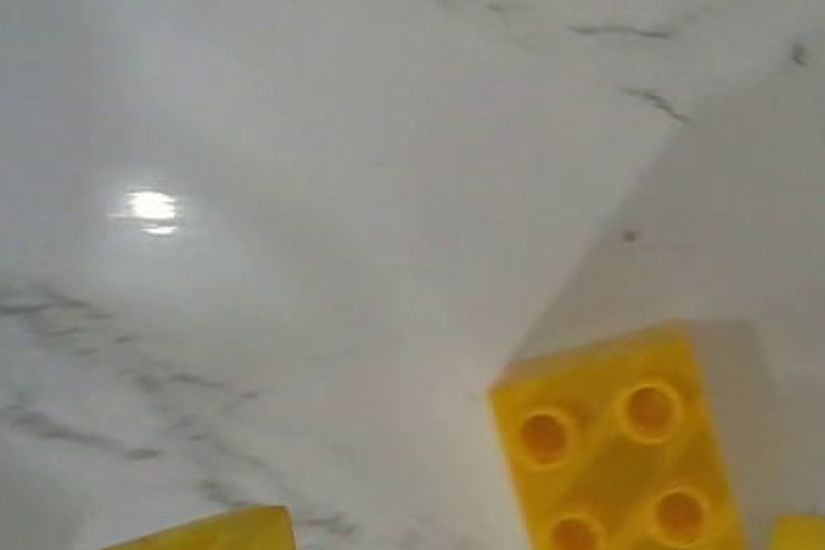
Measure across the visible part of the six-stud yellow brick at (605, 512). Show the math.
Real size ≈ 3.1 cm
Opposite edges: (528, 533), (726, 480)
Size in pixels = √((726 − 528)² + (533 − 480)²) = 205 px
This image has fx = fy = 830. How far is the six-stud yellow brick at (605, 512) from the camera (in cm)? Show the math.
Distance = focal length × real size ÷ size in pixels = 830 × 3.1 ÷ 205 = 12.6 cm
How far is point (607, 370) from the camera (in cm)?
12.5
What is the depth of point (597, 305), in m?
0.142
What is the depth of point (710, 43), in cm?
13.8
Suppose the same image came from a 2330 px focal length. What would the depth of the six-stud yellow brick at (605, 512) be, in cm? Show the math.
Distance = focal length × real size ÷ size in pixels = 2330 × 3.1 ÷ 205 = 35.2 cm
